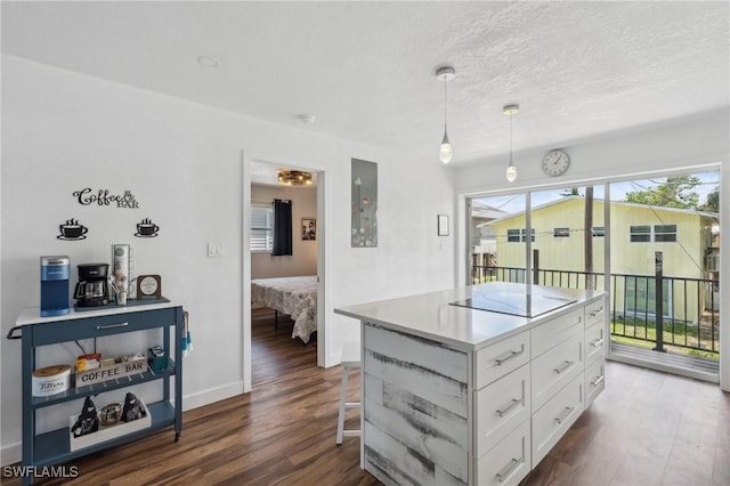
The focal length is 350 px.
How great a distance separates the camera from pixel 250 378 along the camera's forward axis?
302cm

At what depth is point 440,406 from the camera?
5.13 feet

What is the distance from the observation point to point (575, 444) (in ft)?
7.25

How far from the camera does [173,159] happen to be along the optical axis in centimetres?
261

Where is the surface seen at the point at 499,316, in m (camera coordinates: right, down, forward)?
(0.72, 0.39, 1.86)

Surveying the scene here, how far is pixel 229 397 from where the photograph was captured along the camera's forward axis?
2881mm

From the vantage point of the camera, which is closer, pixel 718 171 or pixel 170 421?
pixel 170 421

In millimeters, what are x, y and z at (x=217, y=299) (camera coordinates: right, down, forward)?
(-1208, 462, 2844)

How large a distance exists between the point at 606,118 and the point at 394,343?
2.86 metres

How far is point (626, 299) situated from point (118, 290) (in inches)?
187

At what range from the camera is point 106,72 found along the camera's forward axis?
7.32 feet

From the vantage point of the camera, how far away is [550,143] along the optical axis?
3.83 meters

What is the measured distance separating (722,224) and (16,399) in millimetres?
5424

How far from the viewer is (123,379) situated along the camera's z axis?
7.16ft

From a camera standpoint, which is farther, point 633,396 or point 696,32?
point 633,396

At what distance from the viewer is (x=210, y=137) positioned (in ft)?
9.14

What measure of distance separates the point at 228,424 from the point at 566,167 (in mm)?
4201

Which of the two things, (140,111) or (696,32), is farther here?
(140,111)

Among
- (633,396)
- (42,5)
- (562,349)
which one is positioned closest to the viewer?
(42,5)

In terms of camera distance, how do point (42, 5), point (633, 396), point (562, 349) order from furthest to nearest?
1. point (633, 396)
2. point (562, 349)
3. point (42, 5)

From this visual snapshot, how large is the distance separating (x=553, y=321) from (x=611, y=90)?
5.80 feet

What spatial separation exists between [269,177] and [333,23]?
14.6 ft

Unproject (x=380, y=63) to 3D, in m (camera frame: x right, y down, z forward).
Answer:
(0.09, -1.09, 2.12)
